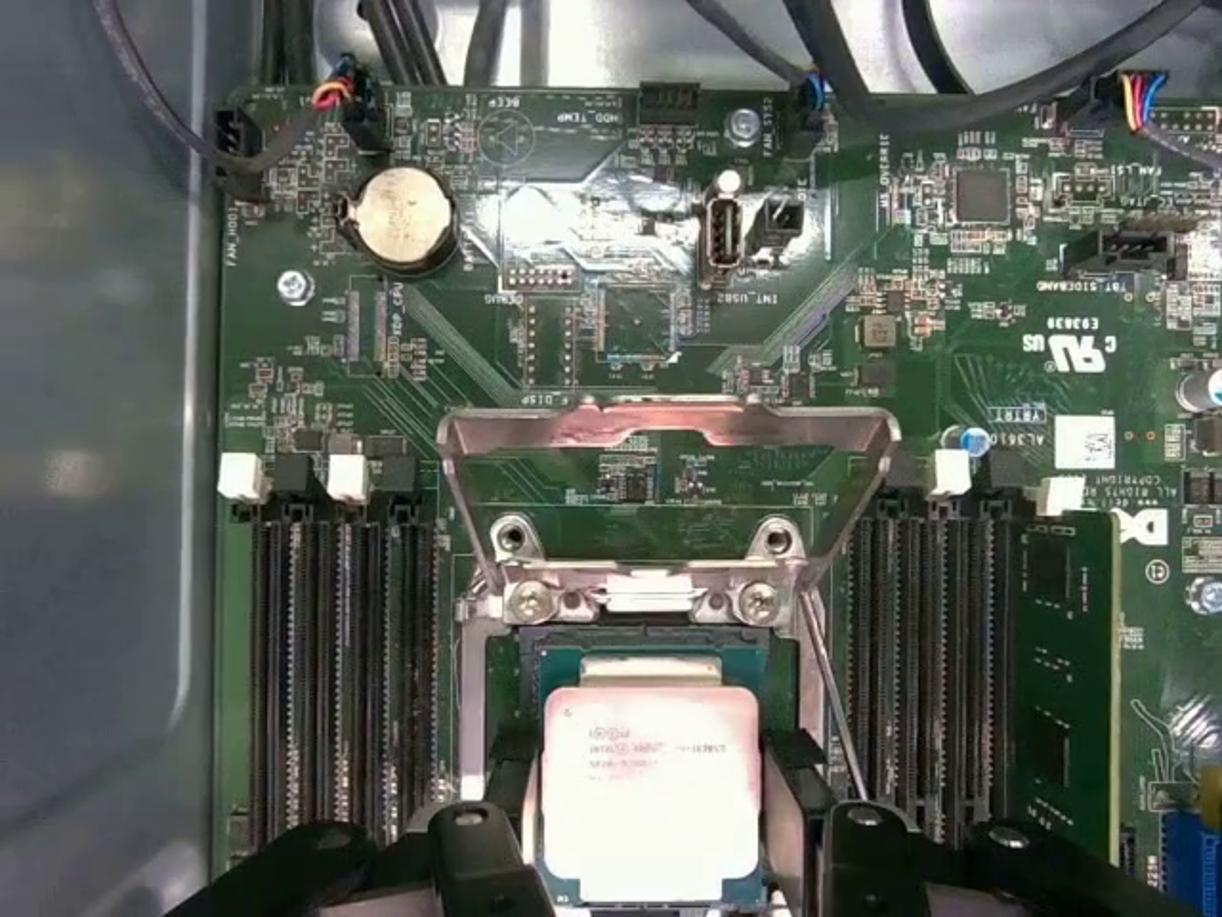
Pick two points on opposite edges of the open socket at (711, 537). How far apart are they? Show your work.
Physical span ≈ 8.1 cm
Opposite edges: (473, 559), (854, 525)
Apparent span = sqrt((854 - 473)^2 + (559 - 525)^2) = 383 px
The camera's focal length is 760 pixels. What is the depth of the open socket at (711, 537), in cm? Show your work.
Depth = focal length * physical span / apparent span = 760 * 8.1 / 383 = 16.1 cm
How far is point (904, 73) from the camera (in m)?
0.17
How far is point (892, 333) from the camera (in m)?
0.16
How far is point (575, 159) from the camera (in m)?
0.16
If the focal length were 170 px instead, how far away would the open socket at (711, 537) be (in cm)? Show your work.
Depth = focal length * physical span / apparent span = 170 * 8.1 / 383 = 3.6 cm
